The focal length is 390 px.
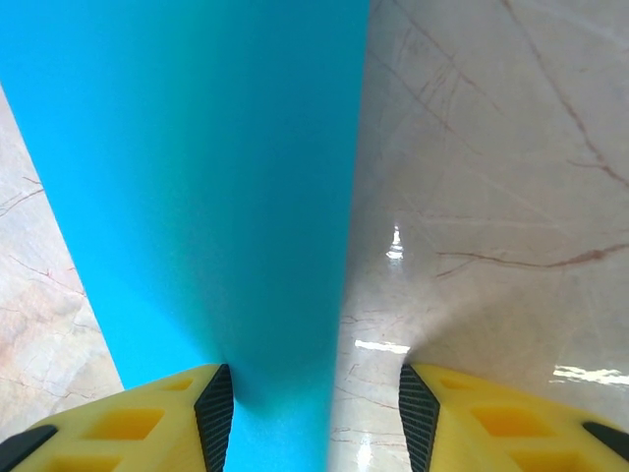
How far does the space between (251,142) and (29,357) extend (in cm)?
17.0

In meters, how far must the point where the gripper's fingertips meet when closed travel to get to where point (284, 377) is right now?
0.014

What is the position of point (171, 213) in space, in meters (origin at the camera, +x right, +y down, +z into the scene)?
(-0.032, -0.006, 0.090)

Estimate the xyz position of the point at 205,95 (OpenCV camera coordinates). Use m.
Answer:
(-0.019, -0.026, 0.071)

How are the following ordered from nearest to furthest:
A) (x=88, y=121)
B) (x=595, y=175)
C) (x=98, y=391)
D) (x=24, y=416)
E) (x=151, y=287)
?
(x=595, y=175) < (x=88, y=121) < (x=151, y=287) < (x=98, y=391) < (x=24, y=416)

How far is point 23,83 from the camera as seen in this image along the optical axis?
8.7 cm

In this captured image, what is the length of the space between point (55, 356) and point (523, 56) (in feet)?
0.628

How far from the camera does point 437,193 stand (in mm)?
66

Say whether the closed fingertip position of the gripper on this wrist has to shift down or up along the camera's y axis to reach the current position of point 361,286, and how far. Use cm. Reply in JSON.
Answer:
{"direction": "up", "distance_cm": 2.5}

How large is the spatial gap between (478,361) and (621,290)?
0.099 feet

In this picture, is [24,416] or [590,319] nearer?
[590,319]

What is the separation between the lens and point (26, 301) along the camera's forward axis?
14.5cm

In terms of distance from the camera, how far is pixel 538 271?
2.63 inches

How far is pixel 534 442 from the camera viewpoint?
5.7 centimetres

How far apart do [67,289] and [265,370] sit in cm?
7.7

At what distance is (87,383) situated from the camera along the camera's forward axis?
165mm

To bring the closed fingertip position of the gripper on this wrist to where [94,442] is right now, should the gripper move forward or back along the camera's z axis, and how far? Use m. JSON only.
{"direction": "back", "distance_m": 0.034}

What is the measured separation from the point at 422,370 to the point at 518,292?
0.027 m

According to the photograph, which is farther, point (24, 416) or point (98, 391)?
point (24, 416)

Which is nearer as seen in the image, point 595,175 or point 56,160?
point 595,175

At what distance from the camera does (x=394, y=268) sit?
77 millimetres

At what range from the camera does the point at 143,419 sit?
7.1cm

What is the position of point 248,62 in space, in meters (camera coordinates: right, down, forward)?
(-0.010, -0.030, 0.065)

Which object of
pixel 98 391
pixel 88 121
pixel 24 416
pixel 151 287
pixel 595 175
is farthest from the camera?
pixel 24 416

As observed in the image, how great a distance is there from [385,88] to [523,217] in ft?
0.101

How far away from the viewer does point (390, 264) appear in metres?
0.077

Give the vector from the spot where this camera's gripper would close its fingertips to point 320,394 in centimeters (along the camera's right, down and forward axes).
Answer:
(0.2, 0.8, 1.3)
